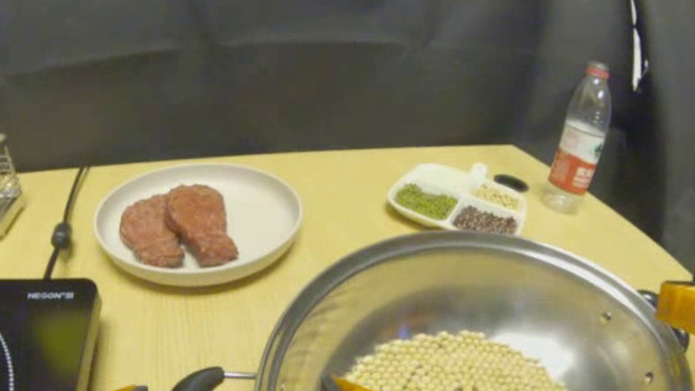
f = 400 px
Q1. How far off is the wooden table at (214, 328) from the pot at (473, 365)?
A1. 200 millimeters

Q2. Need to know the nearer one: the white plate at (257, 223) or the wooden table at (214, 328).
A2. the wooden table

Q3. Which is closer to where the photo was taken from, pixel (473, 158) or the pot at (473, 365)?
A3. the pot at (473, 365)

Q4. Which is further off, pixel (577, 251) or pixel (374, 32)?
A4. pixel (374, 32)

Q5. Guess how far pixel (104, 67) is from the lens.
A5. 452 millimeters

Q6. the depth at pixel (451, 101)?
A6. 708 millimeters

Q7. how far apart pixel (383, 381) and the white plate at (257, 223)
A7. 245 millimeters

